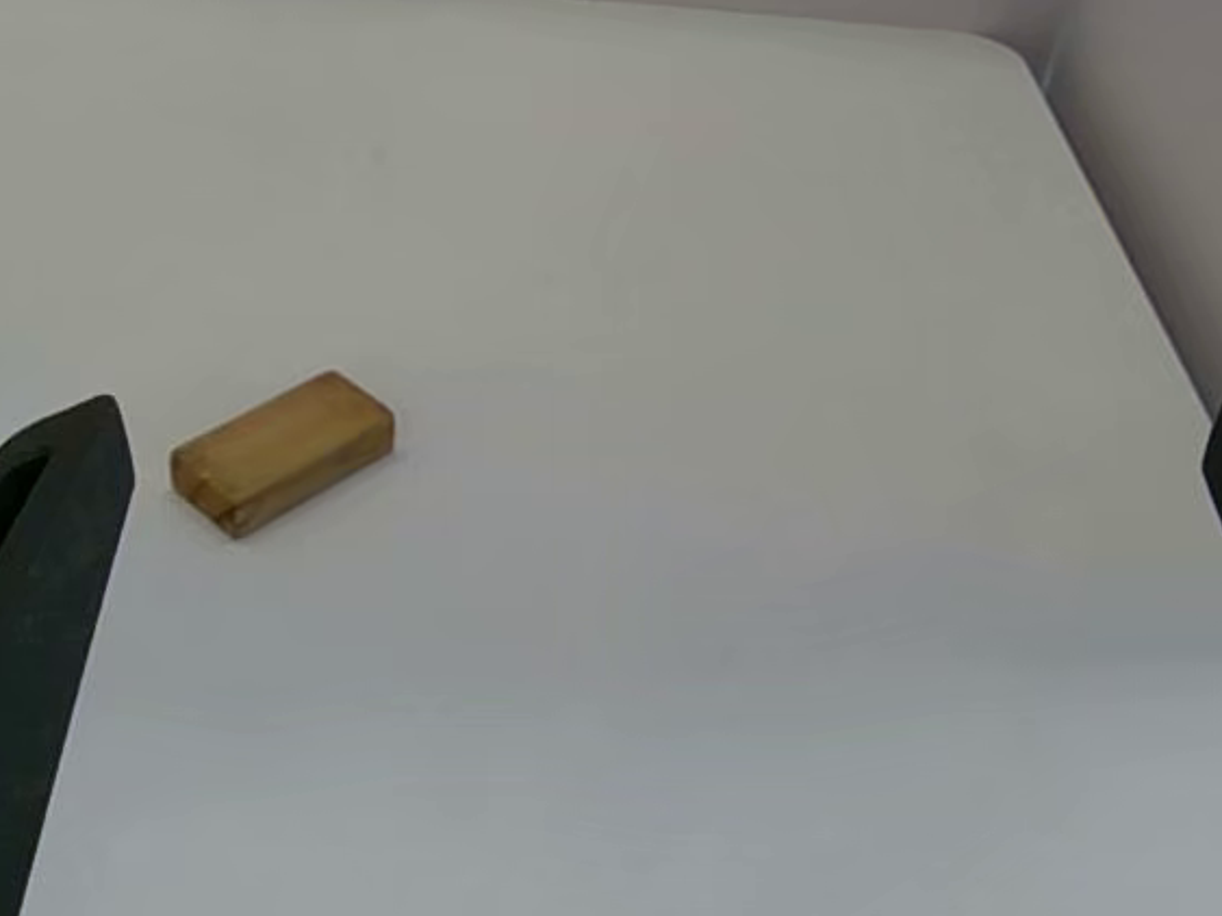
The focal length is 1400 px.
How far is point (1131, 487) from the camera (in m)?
0.434
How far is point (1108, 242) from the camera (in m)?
0.554
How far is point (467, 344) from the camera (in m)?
0.464
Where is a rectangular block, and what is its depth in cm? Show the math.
Pixel: (285, 450)
Edge pixels: (191, 502), (377, 399)
Apparent size = sqrt((377 - 191)^2 + (502 - 399)^2) = 213 px
Real size ≈ 6.3 cm
Depth = focal length * real size / apparent size = 1400 * 6.3 / 213 = 41.4 cm
